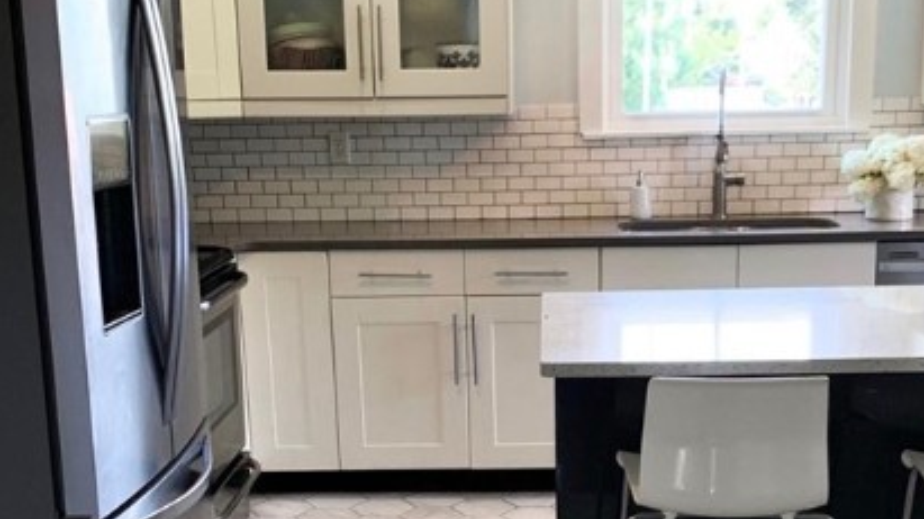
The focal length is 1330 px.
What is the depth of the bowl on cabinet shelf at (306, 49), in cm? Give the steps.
Endpoints: (267, 46), (344, 47)
Physical span ≈ 25.6 cm
Span in pixels = √((344 − 267)² + (47 − 46)²) = 77 px
Depth = focal length × physical span ÷ span in pixels = 1330 × 25.6 ÷ 77 = 442.2 cm
